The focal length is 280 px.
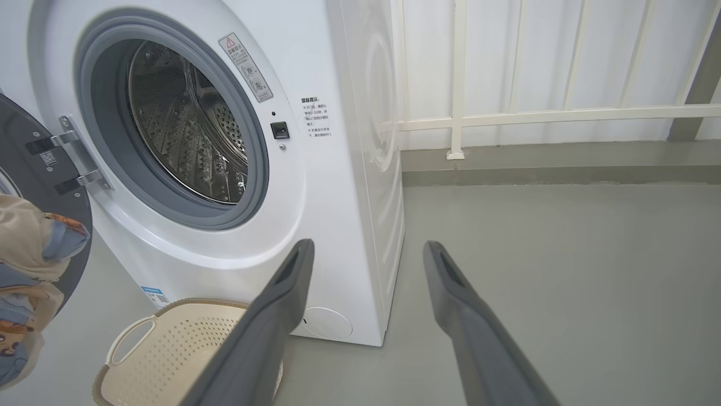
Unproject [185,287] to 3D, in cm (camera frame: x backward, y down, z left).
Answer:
(-58.2, 18.2, 37.4)

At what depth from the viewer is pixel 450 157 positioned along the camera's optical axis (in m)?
1.101

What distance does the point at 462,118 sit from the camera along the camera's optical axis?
101.7 centimetres

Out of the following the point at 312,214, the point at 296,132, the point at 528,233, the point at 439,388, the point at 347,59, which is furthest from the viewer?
the point at 528,233

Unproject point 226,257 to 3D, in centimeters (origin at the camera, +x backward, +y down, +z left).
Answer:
(-52.1, 10.5, 25.4)

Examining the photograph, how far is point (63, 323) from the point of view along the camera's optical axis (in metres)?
0.702

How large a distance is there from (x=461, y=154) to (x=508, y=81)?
0.296 m

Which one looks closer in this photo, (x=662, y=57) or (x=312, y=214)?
(x=312, y=214)

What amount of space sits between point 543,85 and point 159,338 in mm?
1308

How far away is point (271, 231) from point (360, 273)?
6.39 inches

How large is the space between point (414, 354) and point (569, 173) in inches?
32.82

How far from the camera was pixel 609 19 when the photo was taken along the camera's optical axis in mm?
817

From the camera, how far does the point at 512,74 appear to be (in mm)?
948

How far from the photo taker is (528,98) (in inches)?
38.67

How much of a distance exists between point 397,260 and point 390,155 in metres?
0.286

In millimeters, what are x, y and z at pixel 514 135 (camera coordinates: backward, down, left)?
(-1110, -269, -616)

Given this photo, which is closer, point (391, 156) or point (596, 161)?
point (391, 156)

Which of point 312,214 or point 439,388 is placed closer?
point 312,214

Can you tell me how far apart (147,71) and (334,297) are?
0.526m

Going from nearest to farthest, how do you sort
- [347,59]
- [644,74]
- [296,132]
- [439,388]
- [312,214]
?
1. [347,59]
2. [296,132]
3. [312,214]
4. [439,388]
5. [644,74]

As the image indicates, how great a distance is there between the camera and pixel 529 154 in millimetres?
1064

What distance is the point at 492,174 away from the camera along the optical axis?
100.1 cm

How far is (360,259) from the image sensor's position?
422 mm
